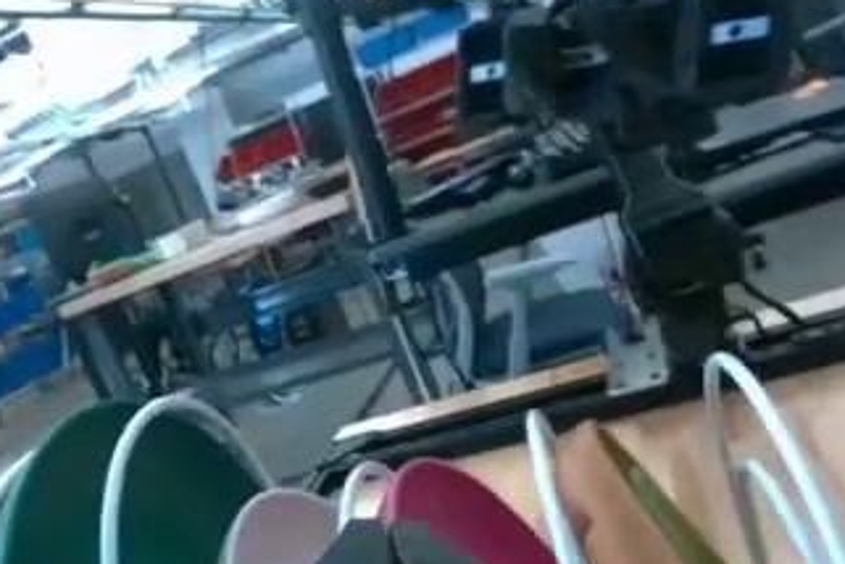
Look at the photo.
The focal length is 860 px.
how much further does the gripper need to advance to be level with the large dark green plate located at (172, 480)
About 21.2cm.

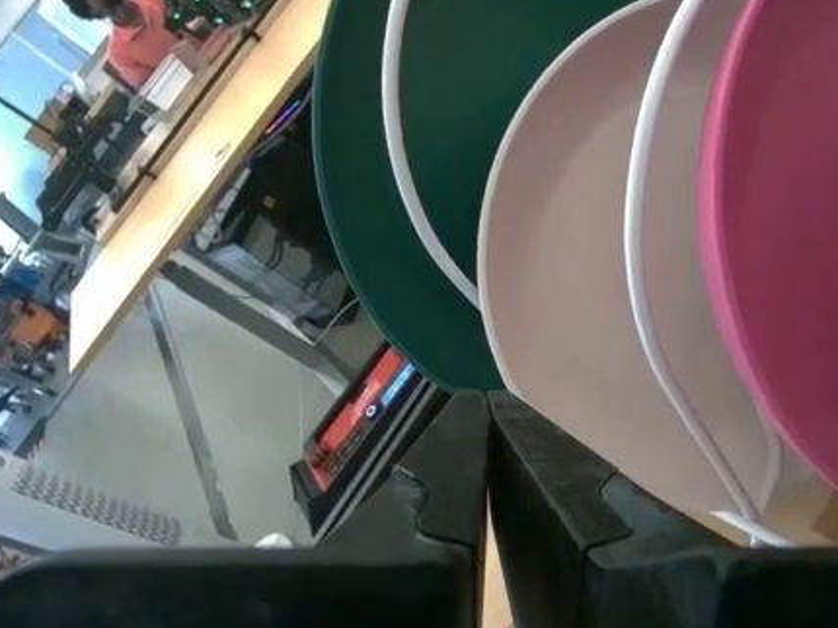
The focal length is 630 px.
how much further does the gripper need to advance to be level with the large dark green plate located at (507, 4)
About 16.0cm.

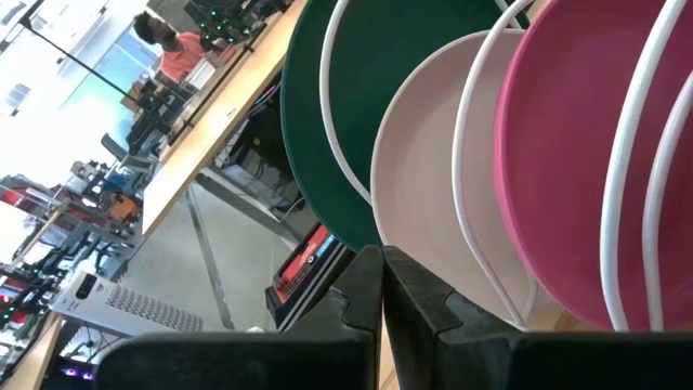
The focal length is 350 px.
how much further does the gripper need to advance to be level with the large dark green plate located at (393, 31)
About 16.1cm.

